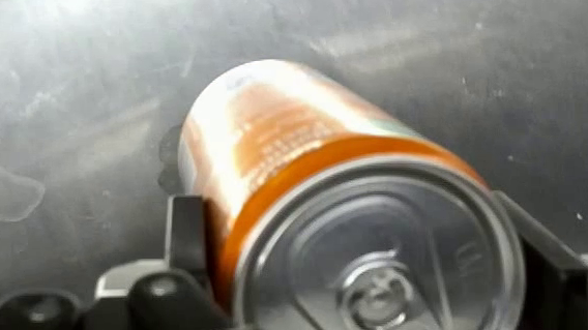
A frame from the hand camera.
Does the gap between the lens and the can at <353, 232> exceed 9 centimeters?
yes
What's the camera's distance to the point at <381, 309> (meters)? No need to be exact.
about 0.15 meters
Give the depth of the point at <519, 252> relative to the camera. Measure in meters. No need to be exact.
about 0.15 meters
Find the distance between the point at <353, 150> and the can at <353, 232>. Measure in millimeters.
about 15 millimeters
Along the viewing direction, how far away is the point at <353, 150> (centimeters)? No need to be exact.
about 15 centimeters
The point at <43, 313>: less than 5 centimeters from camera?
no
